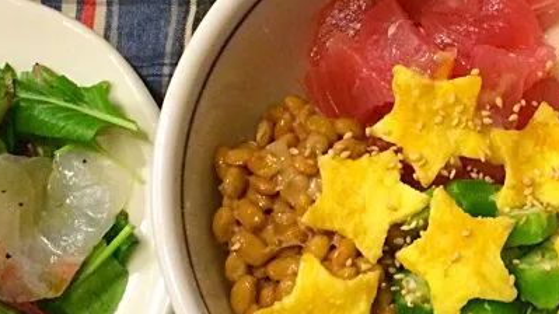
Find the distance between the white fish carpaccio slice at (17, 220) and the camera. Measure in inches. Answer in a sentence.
The camera is 15.6 inches from the white fish carpaccio slice at (17, 220).

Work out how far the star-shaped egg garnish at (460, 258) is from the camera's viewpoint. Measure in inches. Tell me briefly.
Looks like 13.9 inches.

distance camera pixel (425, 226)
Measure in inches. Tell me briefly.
Approximately 14.1 inches.

